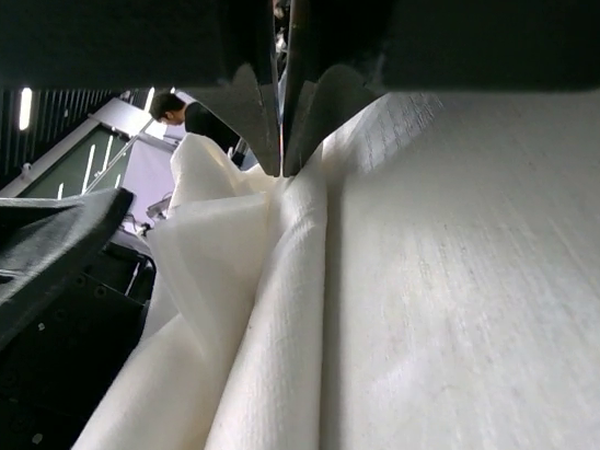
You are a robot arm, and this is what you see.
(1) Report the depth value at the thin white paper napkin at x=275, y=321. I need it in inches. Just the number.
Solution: 4.1
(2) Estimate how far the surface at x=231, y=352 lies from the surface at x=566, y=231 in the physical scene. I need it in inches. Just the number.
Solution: 3.7
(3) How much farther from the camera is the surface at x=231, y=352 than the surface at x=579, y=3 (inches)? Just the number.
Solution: 3.5
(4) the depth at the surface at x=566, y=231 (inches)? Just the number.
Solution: 1.9
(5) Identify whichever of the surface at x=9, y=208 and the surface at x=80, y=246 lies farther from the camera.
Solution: surface at x=9, y=208
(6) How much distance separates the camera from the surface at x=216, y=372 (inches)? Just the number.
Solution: 4.6
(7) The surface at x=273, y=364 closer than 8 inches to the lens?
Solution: Yep.
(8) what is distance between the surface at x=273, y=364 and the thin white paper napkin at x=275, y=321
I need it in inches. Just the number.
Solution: 0.4
